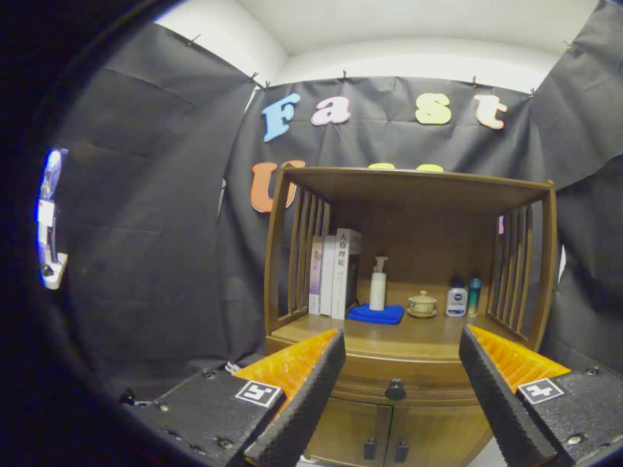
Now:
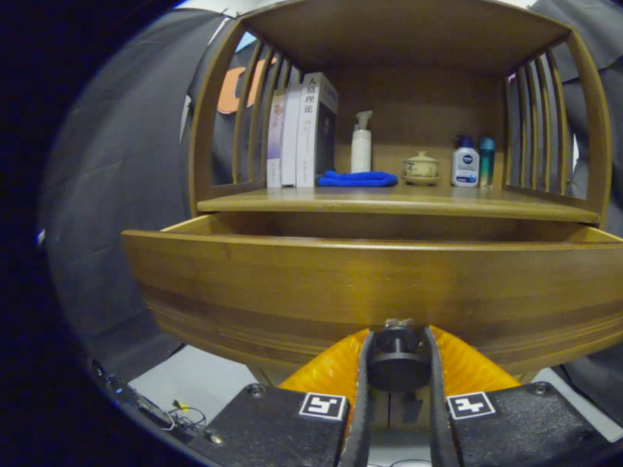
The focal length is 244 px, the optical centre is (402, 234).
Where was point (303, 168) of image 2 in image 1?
[337, 306]
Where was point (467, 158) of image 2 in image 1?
[457, 296]
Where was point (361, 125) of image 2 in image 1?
[378, 267]
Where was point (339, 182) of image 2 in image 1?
[361, 318]
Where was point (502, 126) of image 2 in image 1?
[489, 264]
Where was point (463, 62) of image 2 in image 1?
[462, 210]
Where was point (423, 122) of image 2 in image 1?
[427, 264]
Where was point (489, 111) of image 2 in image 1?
[480, 252]
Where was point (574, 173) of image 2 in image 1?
[558, 282]
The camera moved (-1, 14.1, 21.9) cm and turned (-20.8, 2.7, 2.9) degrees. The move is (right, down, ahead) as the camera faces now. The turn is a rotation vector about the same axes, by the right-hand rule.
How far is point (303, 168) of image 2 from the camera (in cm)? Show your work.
Match in image 1: (337, 306)
Lens distortion: too large to triangulate
Estimated depth ≈ 41.1 cm
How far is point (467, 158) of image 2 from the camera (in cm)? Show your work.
Match in image 1: (457, 296)
Lens distortion: too large to triangulate
Estimated depth ≈ 52.2 cm
